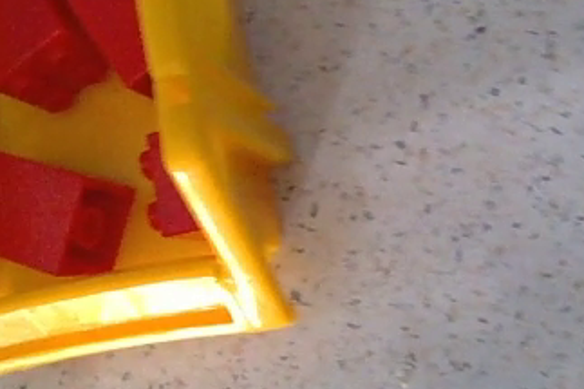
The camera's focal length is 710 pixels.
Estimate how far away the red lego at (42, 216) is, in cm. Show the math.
True span ≈ 3.1 cm
Opposite edges: (28, 265), (58, 166)
Span in the image = √((58 − 28)² + (265 − 166)²) = 103 px
Depth = focal length × true span / span in the image = 710 × 3.1 / 103 = 21.4 cm
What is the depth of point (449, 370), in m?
0.22
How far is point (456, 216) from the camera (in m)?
0.22
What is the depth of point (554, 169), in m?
0.21
